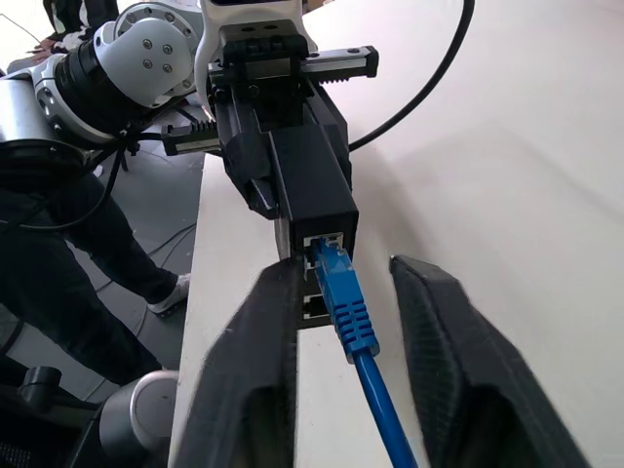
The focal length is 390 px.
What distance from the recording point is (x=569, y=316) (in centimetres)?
17.4

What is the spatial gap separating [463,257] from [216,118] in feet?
0.488

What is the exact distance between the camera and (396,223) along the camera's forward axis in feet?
0.807

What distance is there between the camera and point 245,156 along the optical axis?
0.124m

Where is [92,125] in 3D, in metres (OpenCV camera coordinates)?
(-0.140, -0.070, 0.249)

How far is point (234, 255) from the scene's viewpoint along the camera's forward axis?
27.9 centimetres

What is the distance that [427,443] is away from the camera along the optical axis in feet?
0.240

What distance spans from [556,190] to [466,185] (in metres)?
0.050

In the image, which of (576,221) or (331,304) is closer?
(331,304)

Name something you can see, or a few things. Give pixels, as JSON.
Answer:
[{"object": "thin blue Ethernet cable", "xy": [342, 303]}]

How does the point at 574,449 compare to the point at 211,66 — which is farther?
the point at 211,66

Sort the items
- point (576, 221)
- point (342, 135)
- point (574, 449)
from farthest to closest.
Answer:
point (576, 221) → point (342, 135) → point (574, 449)

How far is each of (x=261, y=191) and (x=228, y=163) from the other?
0.023 meters

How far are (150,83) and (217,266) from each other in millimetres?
127

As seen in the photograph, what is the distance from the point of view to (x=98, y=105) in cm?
24.1

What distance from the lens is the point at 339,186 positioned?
108mm

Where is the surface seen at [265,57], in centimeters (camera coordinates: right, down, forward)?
(-1.6, -7.0, 15.2)

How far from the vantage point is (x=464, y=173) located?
256mm
